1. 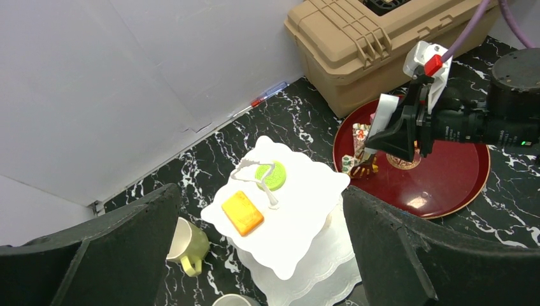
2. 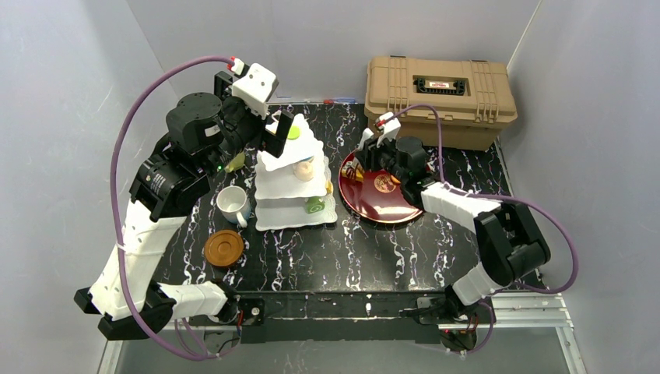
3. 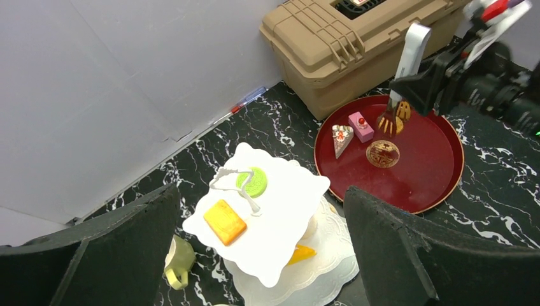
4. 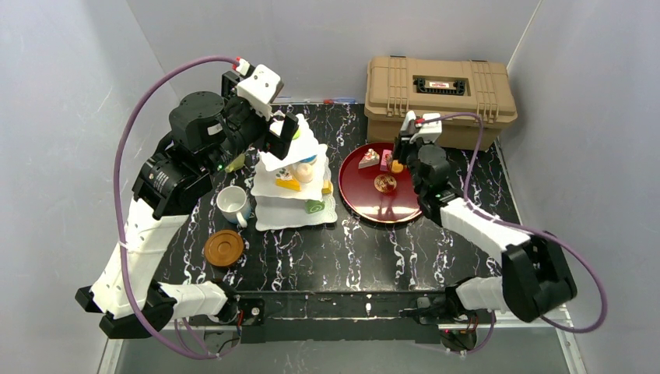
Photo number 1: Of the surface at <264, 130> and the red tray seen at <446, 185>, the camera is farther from the surface at <264, 130>.
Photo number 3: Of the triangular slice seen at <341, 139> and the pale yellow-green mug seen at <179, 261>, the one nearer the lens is the pale yellow-green mug.
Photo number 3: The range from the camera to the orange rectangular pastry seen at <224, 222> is 352 millimeters.
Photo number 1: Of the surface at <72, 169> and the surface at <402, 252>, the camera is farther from the surface at <72, 169>.
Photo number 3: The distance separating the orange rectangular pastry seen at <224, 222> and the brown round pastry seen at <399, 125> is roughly 370 millimeters.
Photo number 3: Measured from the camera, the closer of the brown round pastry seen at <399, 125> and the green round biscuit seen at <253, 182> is the green round biscuit.
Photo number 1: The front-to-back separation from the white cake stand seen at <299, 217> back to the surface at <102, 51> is 205 millimeters.
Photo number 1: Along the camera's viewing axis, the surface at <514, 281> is 50 millimeters out.
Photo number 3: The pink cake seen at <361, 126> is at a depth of 623 millimeters.
